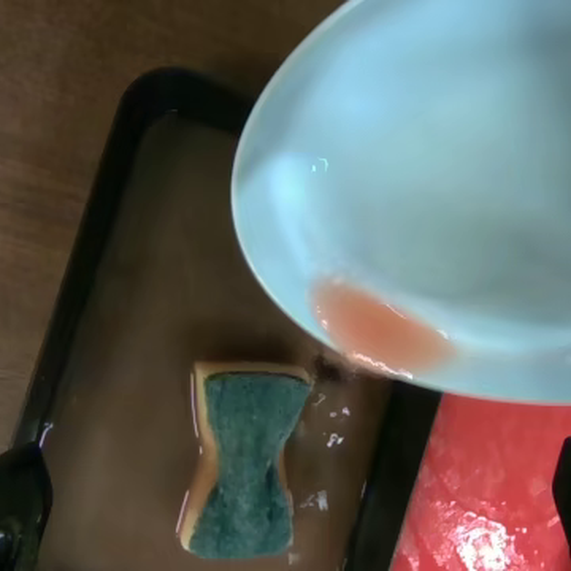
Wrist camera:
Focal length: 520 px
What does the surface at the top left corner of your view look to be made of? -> Brown wood or a wood-look material.
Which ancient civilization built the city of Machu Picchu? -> Machu Picchu was built by the Inca in the 15th century.
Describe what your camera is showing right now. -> A pale, shiny dish with a reddish-orange smear near its rim is tilted over a dark-edged tray holding brownish liquid. A sponge with a green top and a yellowish base sits in the tray, with a few bubbles nearby. There is a glossy red surface at the lower right and brown wood-like surface at the upper left, and black parts show at the side edges.
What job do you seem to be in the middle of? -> I seem to be washing a dirty dish.
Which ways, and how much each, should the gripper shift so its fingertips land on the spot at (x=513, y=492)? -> Right by 130 millimetres; down by 184 millimetres; forward by 160 millimetres.
